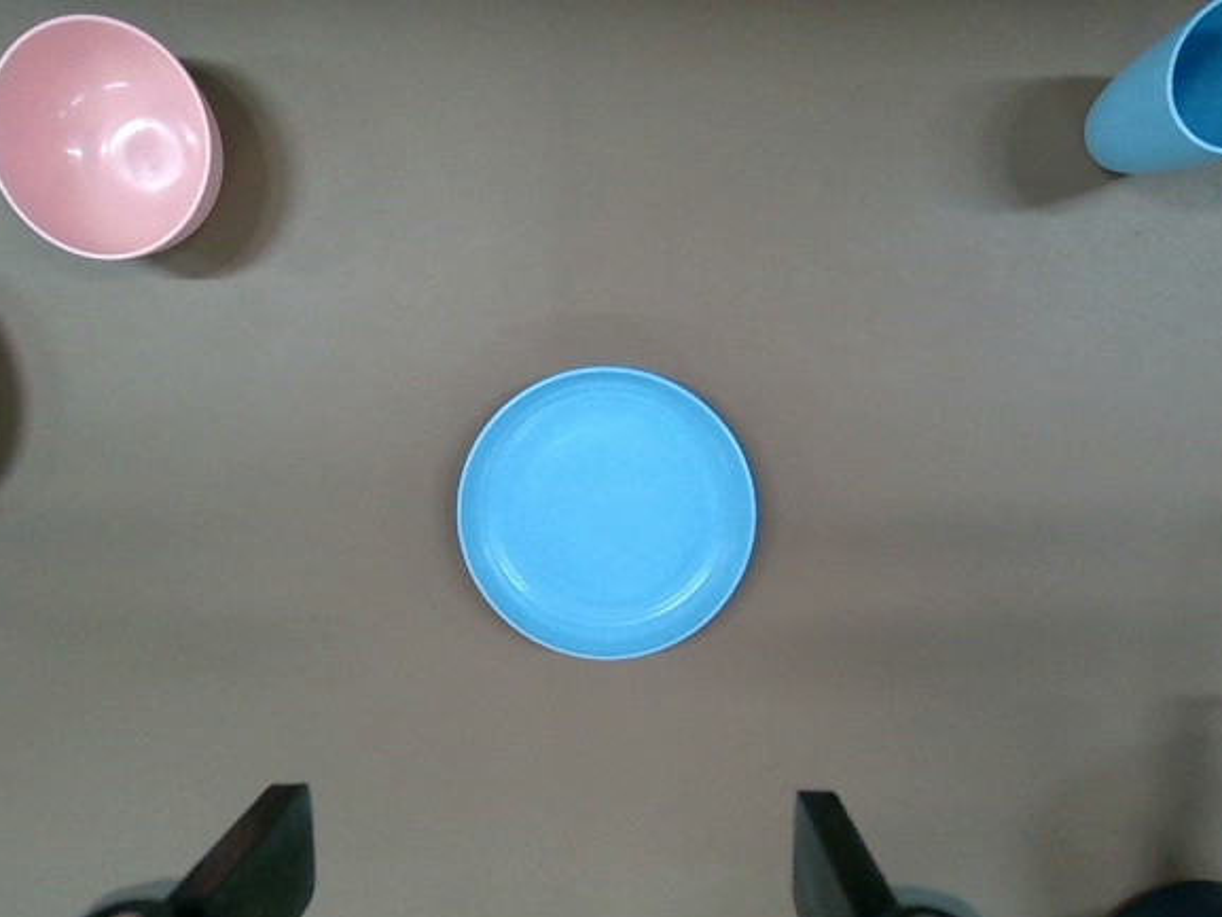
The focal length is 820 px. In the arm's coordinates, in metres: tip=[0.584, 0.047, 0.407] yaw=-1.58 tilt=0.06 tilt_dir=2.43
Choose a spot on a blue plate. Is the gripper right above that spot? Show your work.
Blue plate: at (606, 496)
Where the gripper would land: (617, 502)
Gap right in the image ≈ -0.008 m
Gap up in the image ≈ 0.004 m
Image right, in the arm's axes = (cos(yaw), sin(yaw)) = (cos(-1.58), sin(-1.58)) = (-0.009, -1.000)
Image up, in the arm's axes = (-sin(yaw), cos(yaw)) = (1.000, -0.009)
Move = gap right · image right + gap up · image up = -0.008 · (-0.009, -1.000) + 0.004 · (1.000, -0.009) = (0.004, 0.008) m
New position = tip + move = (0.584, 0.047) + (0.004, 0.008) = (0.588, 0.055) m
Distance to move = √(0.004² + 0.008²) = 0.009 m
Lined up (within 0.02 m)? 0.009 < 0.02, so yes
